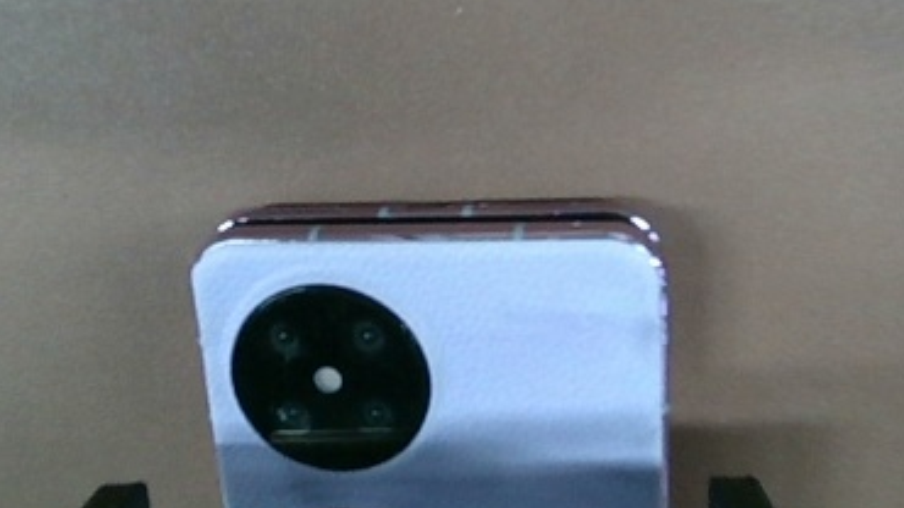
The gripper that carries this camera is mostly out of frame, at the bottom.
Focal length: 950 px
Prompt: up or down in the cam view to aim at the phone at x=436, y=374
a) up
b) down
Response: a

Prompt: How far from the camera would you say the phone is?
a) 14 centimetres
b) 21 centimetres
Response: a

